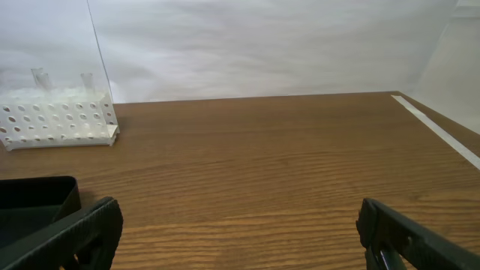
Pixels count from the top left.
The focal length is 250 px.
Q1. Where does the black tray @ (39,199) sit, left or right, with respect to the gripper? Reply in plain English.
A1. Relative to my fingers, the black tray @ (39,199) is on my left.

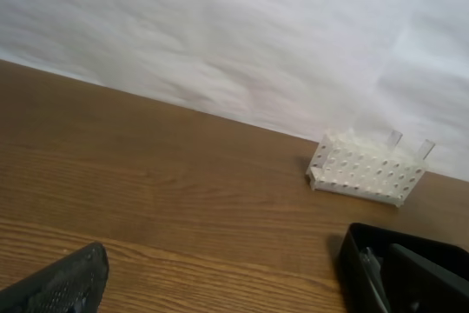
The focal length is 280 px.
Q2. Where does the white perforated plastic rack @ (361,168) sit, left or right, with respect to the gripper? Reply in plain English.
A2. Relative to my fingers, the white perforated plastic rack @ (361,168) is on my right.

